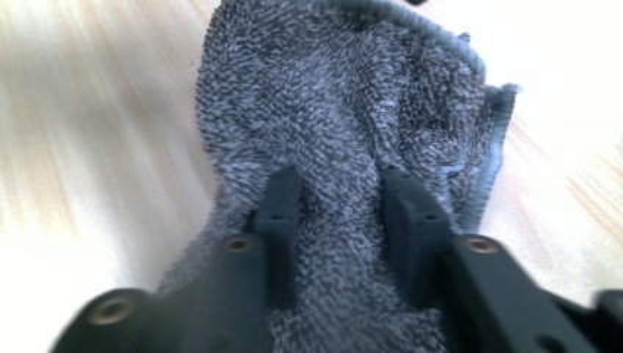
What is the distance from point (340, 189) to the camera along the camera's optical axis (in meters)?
0.093

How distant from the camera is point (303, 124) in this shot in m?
0.099

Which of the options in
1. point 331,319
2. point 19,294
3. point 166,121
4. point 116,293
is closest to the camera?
point 116,293

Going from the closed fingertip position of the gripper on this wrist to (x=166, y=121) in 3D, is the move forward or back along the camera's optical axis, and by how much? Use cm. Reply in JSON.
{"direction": "forward", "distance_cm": 2.2}

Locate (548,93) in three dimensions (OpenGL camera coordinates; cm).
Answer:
(10.6, 3.7, -14.0)

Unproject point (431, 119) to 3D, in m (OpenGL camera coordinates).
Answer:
(0.038, 0.018, -0.100)

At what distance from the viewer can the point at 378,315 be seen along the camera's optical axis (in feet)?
0.269

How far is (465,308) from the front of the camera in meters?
0.059

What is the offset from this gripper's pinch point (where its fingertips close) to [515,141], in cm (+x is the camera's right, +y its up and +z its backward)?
(7.4, 2.3, -1.7)

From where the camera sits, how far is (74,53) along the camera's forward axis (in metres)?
0.151

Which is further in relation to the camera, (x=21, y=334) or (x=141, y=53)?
(x=141, y=53)

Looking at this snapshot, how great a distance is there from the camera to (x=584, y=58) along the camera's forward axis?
0.150 meters

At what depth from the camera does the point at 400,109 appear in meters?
0.101

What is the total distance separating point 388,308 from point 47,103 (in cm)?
16.0

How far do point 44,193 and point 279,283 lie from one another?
10.6cm

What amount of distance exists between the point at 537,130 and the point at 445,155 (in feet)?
0.211

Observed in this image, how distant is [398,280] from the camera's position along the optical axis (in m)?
0.081

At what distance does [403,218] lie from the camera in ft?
0.255

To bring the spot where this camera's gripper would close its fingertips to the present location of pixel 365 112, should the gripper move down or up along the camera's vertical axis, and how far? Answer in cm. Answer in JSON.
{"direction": "up", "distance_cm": 2.9}

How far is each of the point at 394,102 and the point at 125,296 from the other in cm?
8.6

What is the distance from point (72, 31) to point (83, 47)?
0.014 metres

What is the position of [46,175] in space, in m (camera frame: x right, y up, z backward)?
(-0.102, 0.001, -0.123)

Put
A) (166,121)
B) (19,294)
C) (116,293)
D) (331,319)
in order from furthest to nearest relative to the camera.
(166,121) → (19,294) → (331,319) → (116,293)

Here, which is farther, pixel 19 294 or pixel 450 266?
pixel 19 294

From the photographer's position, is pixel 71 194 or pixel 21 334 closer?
pixel 21 334

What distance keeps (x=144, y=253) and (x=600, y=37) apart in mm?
225

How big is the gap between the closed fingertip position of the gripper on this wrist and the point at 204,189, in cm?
4.9
